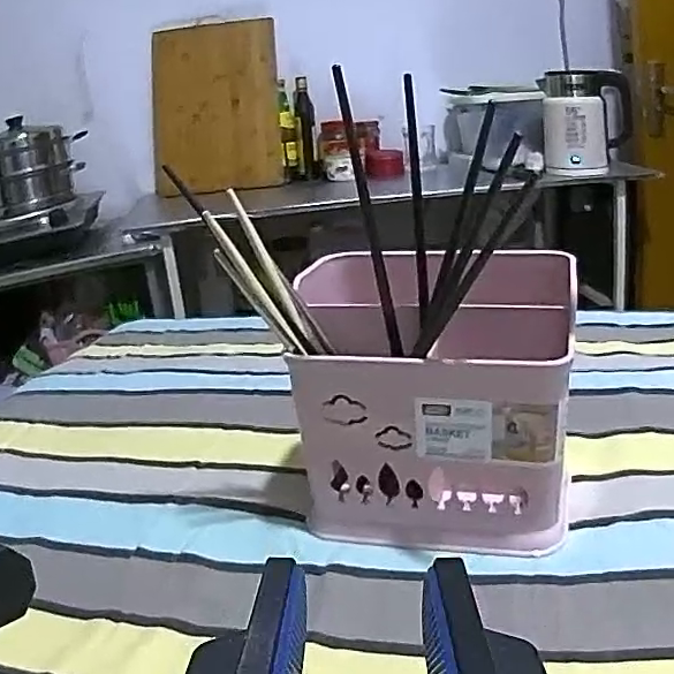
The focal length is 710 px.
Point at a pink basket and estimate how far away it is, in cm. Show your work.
Position in the image: (449, 448)
Endpoints: (292, 392), (564, 404)
Size in the image = √((564 - 292)² + (404 - 392)²) = 272 px
True size ≈ 13.7 cm
Depth = focal length · true size / size in the image = 710 · 13.7 / 272 = 35.8 cm
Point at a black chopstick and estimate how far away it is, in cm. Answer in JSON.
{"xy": [385, 330], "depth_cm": 38.4}
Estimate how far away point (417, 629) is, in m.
0.322
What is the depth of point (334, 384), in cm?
35.7
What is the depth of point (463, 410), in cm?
34.2
